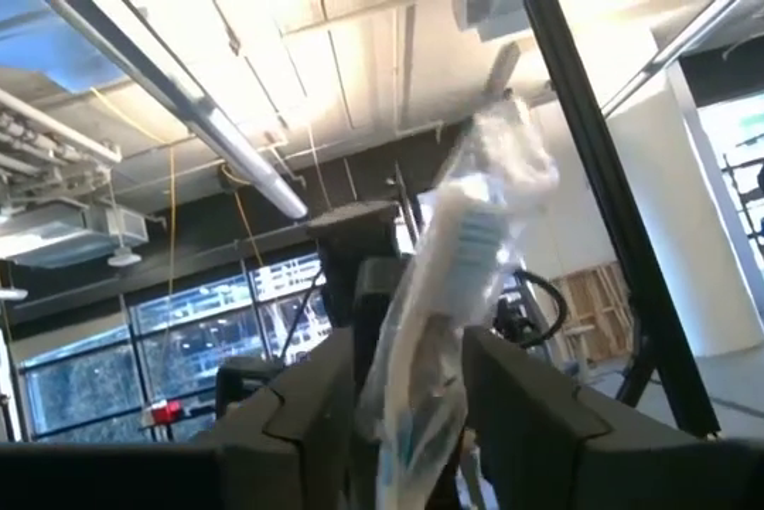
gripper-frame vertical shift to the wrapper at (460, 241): 0.023 m up
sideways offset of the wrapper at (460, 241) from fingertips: 1 centimeter right
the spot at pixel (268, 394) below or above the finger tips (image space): below
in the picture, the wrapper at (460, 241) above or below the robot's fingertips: above
